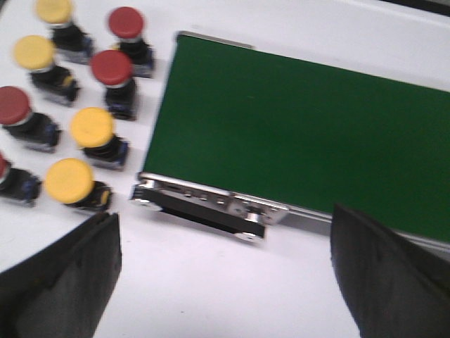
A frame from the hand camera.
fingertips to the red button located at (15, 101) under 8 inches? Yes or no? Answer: no
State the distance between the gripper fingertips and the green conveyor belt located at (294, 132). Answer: The fingertips are 222 millimeters from the green conveyor belt located at (294, 132).
